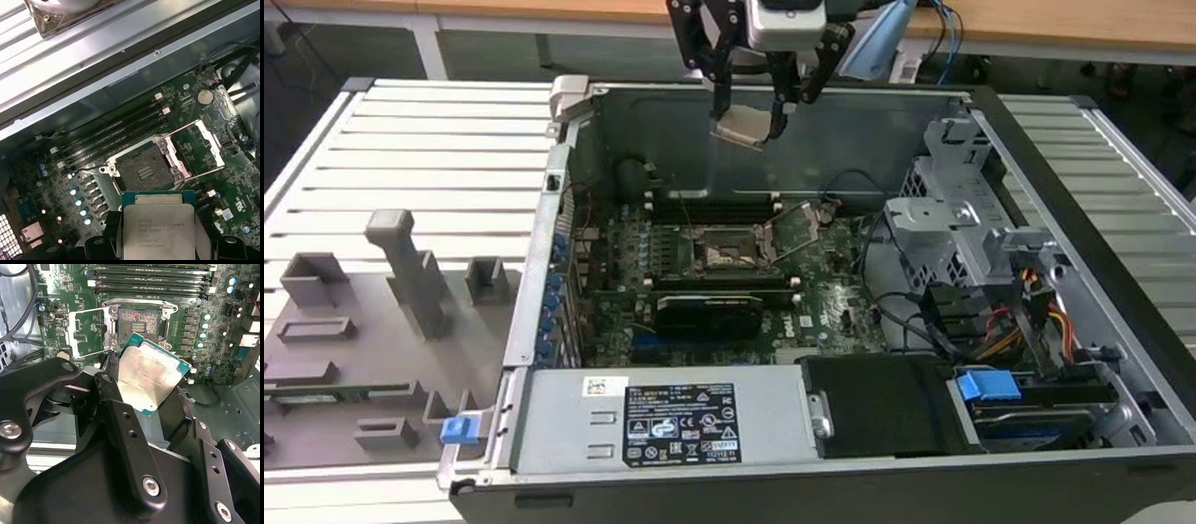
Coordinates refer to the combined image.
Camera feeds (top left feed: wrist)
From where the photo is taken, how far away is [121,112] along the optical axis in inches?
13.30

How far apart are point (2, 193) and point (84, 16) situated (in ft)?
0.840

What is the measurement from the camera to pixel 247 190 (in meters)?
0.323

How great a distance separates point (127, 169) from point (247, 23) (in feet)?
0.700

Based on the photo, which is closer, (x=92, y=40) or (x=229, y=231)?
(x=229, y=231)

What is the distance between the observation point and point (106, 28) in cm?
37.2

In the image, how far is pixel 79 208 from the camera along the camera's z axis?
0.337m

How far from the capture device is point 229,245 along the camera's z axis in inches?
4.34

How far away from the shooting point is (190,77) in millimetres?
335

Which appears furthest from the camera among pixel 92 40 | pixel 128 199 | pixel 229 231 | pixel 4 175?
pixel 92 40

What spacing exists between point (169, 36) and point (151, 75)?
84 millimetres

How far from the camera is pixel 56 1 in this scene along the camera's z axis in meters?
0.345

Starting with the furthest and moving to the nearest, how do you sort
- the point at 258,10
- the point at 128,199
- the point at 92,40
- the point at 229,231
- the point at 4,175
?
the point at 92,40 → the point at 229,231 → the point at 4,175 → the point at 258,10 → the point at 128,199

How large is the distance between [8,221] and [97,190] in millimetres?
106

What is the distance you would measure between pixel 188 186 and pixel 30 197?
20.4 cm

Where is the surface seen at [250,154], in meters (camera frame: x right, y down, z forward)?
(0.155, 0.032, 0.325)

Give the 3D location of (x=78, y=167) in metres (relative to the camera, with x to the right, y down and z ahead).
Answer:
(-0.066, 0.048, 0.338)

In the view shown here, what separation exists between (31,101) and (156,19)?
24.6cm

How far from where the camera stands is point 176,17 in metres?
0.363

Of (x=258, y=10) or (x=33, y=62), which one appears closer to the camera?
(x=258, y=10)

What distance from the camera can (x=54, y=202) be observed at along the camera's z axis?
1.114 ft

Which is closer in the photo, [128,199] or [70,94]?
[128,199]

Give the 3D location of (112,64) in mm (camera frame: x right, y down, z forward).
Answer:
(-13, -49, 192)
